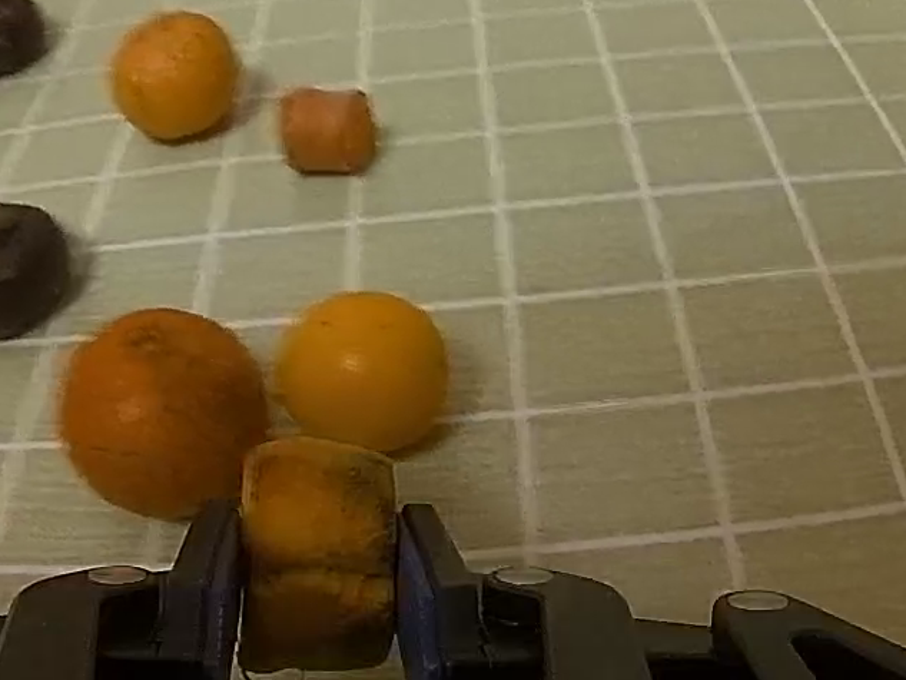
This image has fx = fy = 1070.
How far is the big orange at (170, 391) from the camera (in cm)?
21.0
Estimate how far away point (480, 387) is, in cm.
22.9
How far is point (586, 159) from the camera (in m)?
0.28
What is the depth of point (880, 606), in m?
0.17
